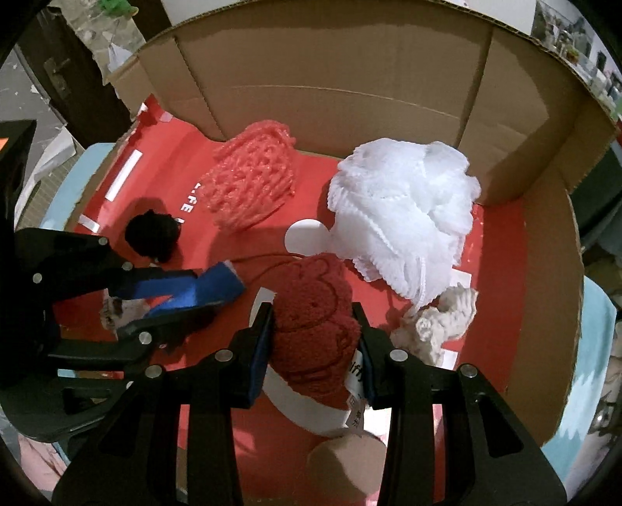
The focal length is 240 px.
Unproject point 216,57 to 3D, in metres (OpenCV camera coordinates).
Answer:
(-0.068, -0.140, 0.125)

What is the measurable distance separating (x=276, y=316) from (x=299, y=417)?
0.236 feet

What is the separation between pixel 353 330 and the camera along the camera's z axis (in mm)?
92

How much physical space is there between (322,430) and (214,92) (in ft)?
0.851

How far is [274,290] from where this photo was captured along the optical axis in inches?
5.96

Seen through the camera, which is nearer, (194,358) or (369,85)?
(369,85)

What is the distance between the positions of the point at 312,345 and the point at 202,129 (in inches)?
9.16

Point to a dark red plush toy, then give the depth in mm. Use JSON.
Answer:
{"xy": [311, 323], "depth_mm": 96}

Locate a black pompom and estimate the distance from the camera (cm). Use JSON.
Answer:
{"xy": [154, 233], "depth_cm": 15.7}

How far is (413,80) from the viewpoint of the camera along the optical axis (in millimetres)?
100

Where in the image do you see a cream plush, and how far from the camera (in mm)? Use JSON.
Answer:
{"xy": [439, 323], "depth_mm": 101}

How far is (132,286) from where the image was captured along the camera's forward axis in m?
0.111

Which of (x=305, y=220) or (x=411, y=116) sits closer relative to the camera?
(x=411, y=116)

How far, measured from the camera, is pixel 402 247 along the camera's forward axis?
104mm

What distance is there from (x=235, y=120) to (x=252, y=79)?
5.5cm

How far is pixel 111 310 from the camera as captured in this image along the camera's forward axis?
147mm

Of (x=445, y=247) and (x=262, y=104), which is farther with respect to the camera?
(x=262, y=104)

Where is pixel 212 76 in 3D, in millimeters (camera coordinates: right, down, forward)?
(-76, -137, 143)

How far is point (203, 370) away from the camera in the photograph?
0.212 feet

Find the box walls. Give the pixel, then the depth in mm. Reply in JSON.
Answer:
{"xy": [350, 70], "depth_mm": 111}

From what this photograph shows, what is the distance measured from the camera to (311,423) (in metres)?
0.116

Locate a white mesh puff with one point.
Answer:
[404, 210]
